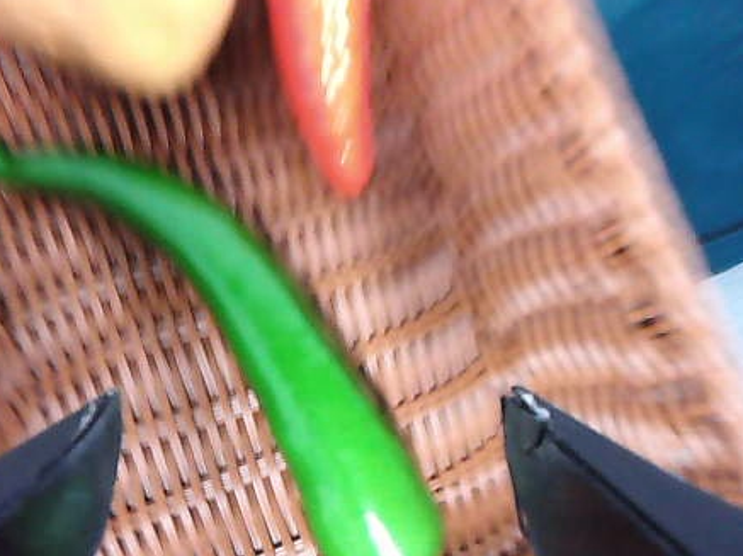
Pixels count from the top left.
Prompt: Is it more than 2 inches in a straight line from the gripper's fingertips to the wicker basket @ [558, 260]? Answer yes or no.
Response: Yes.

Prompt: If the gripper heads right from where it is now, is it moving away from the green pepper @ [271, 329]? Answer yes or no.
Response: Yes.

